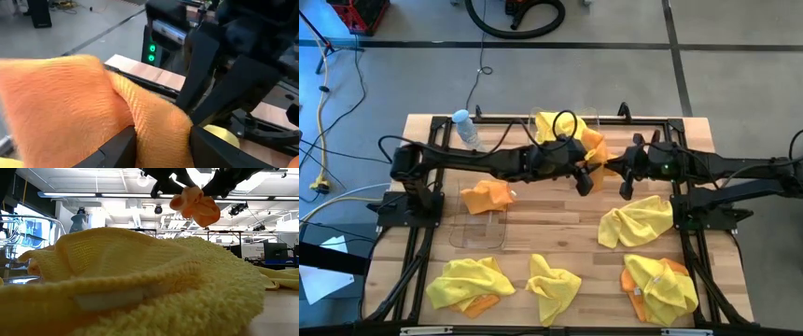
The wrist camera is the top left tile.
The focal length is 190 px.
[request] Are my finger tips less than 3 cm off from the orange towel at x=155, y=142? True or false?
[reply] True
